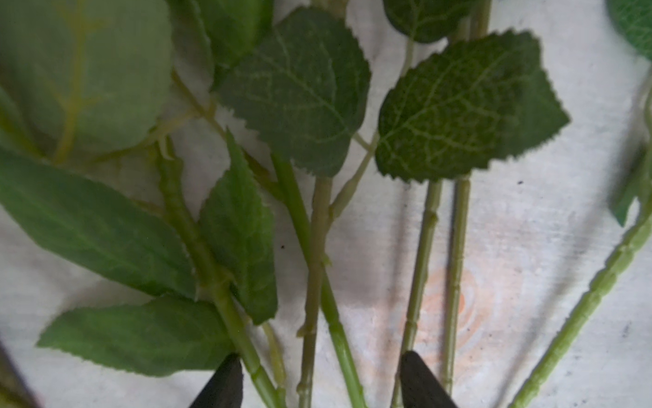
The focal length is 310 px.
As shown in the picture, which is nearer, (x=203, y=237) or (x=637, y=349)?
(x=203, y=237)

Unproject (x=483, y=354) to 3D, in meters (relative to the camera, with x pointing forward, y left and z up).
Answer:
(0.132, -0.065, -0.058)

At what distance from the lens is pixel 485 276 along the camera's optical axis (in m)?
0.12

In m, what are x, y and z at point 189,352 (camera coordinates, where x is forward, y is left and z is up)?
(0.092, 0.040, -0.040)

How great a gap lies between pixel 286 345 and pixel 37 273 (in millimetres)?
74

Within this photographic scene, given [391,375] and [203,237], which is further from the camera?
[391,375]

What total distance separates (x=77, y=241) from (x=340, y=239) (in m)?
0.07

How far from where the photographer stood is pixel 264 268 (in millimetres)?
82

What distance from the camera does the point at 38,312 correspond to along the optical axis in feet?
0.29

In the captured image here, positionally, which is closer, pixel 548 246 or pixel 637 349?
pixel 548 246

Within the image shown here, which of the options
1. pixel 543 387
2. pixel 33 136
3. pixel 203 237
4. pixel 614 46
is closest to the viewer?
pixel 33 136

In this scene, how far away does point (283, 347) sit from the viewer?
0.11 m

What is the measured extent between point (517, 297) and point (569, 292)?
0.03 m

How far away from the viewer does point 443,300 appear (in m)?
0.12

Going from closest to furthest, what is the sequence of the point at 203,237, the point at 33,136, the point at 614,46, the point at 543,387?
1. the point at 33,136
2. the point at 203,237
3. the point at 614,46
4. the point at 543,387

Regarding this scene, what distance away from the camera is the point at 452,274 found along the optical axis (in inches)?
4.64

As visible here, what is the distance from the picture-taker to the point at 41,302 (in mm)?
88

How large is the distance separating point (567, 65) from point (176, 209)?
13.8cm

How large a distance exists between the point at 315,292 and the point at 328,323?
16mm

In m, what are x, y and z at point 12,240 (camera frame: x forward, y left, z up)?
(0.083, 0.083, -0.009)

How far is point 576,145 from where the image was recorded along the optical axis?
0.389 ft

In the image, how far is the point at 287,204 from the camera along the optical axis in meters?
0.10

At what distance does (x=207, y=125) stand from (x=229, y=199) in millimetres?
21
